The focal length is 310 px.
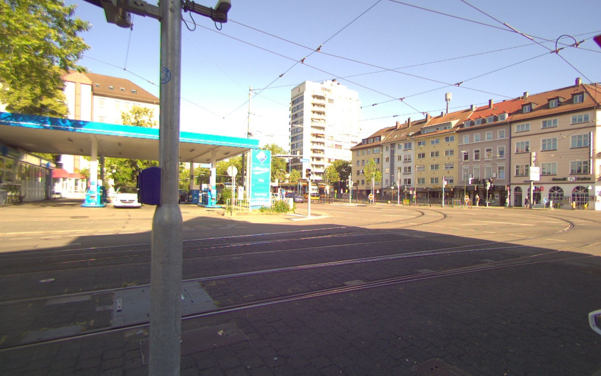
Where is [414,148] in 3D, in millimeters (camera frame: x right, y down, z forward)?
(26598, -8764, 72204)

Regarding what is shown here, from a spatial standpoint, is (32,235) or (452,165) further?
(452,165)

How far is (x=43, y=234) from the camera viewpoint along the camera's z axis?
9.83 m

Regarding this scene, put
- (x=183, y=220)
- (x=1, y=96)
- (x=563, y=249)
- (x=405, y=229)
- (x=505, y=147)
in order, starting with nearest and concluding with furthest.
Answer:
1. (x=563, y=249)
2. (x=405, y=229)
3. (x=183, y=220)
4. (x=1, y=96)
5. (x=505, y=147)

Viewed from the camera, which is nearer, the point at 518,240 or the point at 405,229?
the point at 518,240

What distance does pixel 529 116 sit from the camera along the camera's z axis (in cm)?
5178

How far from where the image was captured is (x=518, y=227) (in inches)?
492

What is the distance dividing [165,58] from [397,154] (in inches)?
3129

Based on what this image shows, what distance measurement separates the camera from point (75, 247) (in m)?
7.16

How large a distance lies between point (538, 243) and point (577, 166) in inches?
2027

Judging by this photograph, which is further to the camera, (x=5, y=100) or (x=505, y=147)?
(x=505, y=147)

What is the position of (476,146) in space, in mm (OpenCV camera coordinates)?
(33939, -7717, 59583)

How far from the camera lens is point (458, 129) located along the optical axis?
62.7m

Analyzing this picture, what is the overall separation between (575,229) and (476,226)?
3618mm

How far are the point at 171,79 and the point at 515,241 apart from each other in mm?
10149

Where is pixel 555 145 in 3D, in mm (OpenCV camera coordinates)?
(40173, -6454, 48713)

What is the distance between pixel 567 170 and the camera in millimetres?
47400

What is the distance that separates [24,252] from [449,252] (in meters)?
9.26

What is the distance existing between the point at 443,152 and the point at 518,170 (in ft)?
50.0

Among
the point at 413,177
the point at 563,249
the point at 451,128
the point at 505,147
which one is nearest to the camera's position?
the point at 563,249

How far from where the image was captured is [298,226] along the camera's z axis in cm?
1212

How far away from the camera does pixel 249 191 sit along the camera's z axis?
64.5ft

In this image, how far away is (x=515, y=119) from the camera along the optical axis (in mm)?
53695
